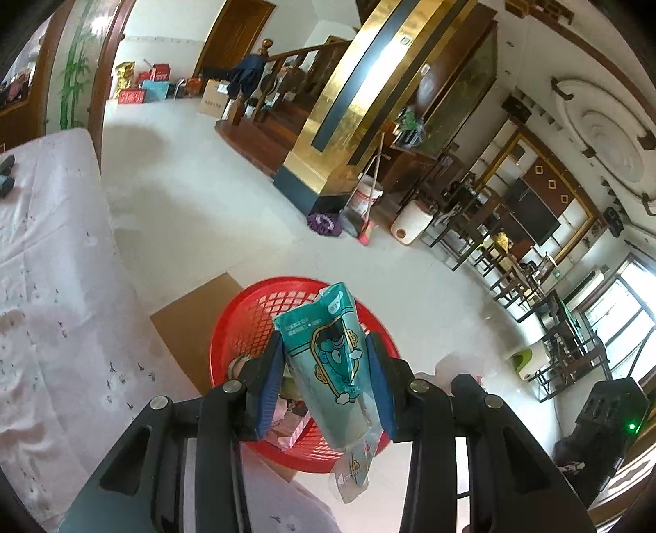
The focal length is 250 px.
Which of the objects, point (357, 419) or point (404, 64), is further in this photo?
point (404, 64)

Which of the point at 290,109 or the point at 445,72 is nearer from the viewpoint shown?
the point at 445,72

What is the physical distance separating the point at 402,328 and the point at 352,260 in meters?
0.62

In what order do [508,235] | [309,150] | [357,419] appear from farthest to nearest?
[508,235]
[309,150]
[357,419]

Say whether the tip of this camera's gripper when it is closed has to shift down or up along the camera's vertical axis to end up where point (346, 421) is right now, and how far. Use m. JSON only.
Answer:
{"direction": "down", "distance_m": 0.033}

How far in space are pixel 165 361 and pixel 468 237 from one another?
3373 mm

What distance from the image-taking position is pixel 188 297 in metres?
0.38

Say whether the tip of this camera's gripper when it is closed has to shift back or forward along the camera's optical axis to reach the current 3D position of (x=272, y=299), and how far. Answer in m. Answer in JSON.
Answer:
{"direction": "forward", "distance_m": 0.137}

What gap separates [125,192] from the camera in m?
1.23

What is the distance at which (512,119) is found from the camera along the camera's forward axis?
10.169 ft

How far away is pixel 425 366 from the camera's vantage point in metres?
1.49

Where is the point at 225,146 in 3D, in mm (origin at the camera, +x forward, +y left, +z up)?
(2208, 1039, 1306)

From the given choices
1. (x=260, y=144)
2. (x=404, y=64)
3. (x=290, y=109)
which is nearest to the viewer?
(x=404, y=64)

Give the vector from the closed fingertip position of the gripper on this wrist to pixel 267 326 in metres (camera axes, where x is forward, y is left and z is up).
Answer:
(0.151, 0.069, -0.027)

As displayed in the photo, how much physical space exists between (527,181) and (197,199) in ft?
17.07

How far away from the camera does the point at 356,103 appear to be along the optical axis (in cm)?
139.5

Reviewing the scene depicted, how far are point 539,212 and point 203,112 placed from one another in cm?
582.0

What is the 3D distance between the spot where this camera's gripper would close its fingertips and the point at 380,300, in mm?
1633

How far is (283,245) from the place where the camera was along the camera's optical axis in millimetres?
1618

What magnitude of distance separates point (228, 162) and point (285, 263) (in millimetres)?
1256

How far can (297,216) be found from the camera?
1.92 meters

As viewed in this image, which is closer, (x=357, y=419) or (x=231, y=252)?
(x=357, y=419)

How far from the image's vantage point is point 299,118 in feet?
8.13

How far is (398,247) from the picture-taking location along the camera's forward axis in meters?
2.38

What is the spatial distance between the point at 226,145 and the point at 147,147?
85.3cm

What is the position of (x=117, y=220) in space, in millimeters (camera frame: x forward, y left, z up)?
(1082, 1235, 311)

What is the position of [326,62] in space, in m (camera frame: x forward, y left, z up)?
(2.399, 0.002, 2.695)
